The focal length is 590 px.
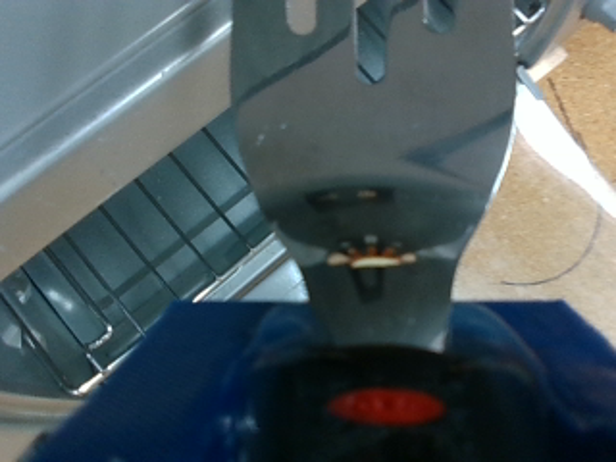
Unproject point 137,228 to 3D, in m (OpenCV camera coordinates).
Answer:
(-0.074, -0.001, 0.244)

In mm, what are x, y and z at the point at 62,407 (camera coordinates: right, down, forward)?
(-97, 67, 225)

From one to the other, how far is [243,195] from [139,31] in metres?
0.112

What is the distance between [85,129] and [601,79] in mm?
389

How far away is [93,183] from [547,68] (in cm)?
28.8

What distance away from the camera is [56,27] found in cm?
14.0

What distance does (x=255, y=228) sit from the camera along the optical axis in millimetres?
245

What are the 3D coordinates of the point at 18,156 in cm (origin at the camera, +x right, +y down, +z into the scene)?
(-6.7, -1.6, 13.3)

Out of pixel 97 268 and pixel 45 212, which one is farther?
pixel 97 268

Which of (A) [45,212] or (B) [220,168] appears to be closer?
(A) [45,212]

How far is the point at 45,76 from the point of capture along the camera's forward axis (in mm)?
137

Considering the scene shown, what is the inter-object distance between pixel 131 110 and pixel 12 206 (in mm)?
35

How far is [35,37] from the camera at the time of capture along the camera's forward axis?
0.139 metres

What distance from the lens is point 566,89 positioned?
41.6 cm

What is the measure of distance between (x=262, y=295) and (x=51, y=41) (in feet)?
0.588

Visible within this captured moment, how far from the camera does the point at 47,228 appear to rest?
0.147 m

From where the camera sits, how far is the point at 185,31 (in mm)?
141

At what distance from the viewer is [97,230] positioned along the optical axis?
0.243 m

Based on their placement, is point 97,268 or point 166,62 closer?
point 166,62

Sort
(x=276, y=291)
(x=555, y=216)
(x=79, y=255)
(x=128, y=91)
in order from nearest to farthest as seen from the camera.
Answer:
(x=128, y=91), (x=79, y=255), (x=276, y=291), (x=555, y=216)

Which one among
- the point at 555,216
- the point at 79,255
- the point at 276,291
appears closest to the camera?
the point at 79,255

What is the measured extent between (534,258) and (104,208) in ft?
0.891

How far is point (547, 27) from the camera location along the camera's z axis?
30.6cm
